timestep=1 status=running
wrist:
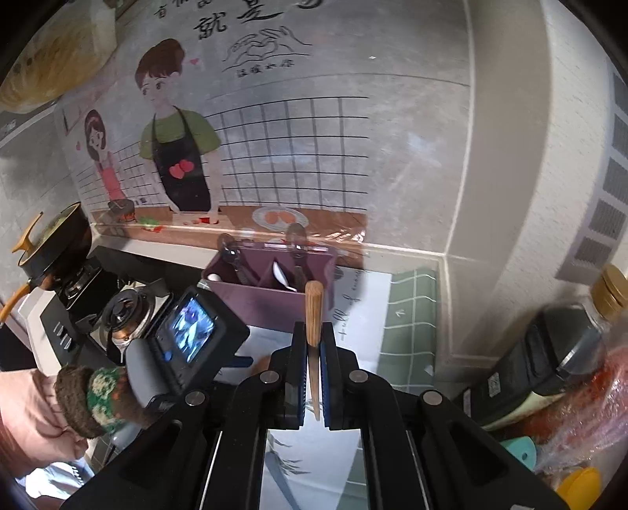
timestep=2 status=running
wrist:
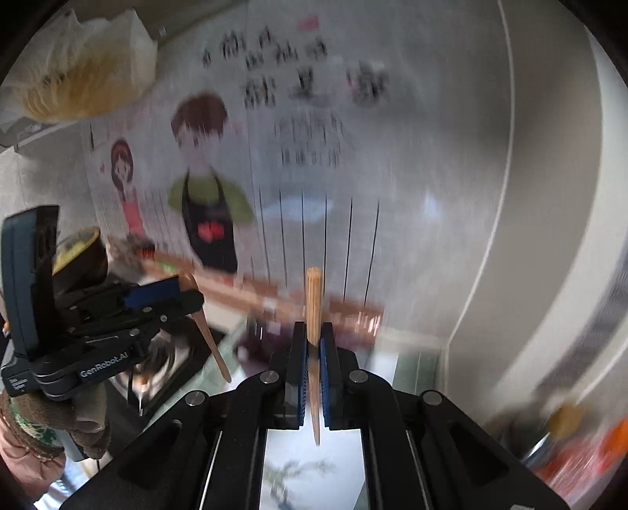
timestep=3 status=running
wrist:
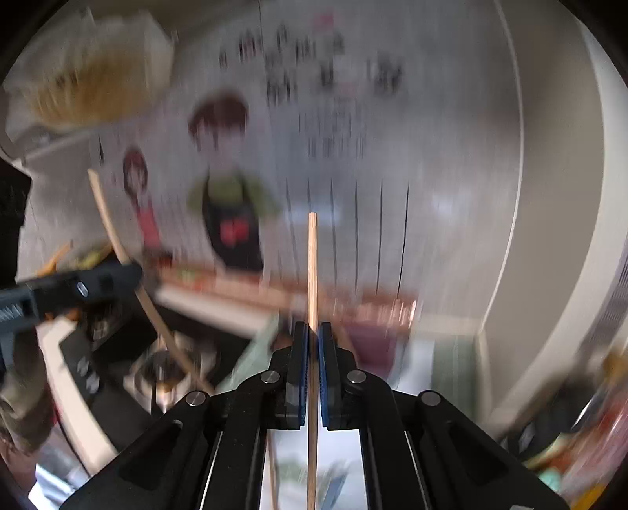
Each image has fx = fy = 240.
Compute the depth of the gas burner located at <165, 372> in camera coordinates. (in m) Approximately 0.385 m.
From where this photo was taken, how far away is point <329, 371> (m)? Approximately 0.083 m.
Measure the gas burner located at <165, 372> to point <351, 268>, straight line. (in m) Approximately 0.426 m.
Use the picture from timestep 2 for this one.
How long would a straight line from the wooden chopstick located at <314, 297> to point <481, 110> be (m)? Approximately 0.317 m.
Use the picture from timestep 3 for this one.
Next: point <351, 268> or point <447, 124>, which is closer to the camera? Point <447, 124>.
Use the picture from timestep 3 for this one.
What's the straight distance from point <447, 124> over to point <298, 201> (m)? Approximately 0.273 m.
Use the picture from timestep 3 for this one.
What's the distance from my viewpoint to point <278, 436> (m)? Approximately 0.311 m.
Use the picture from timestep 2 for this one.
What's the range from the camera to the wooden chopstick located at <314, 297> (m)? Approximately 0.106 m.
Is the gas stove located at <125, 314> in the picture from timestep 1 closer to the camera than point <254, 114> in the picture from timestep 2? No.
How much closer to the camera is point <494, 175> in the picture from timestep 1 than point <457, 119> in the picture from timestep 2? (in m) 0.045 m.
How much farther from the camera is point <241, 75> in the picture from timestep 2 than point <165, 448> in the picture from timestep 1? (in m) 0.246 m.
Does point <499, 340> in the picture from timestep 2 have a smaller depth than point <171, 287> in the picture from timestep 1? Yes.
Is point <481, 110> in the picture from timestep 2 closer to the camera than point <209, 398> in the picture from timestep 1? No.
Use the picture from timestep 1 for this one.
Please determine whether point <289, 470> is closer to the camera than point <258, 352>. Yes.
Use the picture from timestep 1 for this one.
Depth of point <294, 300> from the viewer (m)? Approximately 0.302 m.
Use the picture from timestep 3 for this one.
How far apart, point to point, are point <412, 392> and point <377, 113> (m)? Approximately 0.447 m.
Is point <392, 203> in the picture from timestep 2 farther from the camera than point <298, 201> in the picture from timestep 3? No.
